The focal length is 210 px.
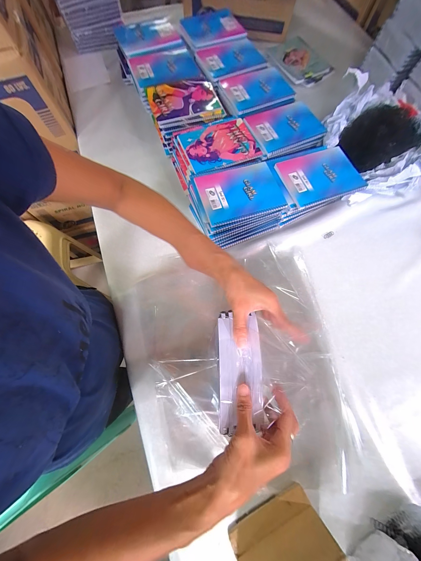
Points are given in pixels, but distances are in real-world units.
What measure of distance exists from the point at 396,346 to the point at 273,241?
38.9 centimetres

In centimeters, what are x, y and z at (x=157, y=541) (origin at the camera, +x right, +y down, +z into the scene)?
(-5.3, 25.7, 20.4)

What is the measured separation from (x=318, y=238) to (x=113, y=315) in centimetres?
58.8

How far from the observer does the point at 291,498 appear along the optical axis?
39.2cm

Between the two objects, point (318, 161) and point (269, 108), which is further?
point (269, 108)

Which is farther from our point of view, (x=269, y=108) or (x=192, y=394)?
(x=269, y=108)

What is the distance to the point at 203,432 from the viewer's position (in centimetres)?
42.3

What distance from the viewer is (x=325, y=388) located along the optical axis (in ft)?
1.50

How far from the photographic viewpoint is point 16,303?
20.4 centimetres

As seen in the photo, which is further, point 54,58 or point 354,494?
point 54,58

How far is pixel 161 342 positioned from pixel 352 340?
45.3 cm

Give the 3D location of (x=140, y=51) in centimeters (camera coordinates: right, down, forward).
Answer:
(-25.3, -83.4, 75.6)

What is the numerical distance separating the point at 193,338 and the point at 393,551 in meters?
0.49

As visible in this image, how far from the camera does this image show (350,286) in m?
0.54

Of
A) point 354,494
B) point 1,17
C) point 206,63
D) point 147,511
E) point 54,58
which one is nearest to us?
point 147,511

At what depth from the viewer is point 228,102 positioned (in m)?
0.67

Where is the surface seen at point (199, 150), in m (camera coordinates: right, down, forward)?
(-0.032, -0.363, 0.582)

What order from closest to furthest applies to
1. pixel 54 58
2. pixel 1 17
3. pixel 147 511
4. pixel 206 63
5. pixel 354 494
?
pixel 147 511 < pixel 354 494 < pixel 1 17 < pixel 206 63 < pixel 54 58

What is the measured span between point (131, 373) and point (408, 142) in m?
0.89

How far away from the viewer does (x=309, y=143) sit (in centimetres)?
60.9

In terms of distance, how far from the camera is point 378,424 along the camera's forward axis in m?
0.44

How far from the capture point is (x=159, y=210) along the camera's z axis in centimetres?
31.7

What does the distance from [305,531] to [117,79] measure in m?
1.36
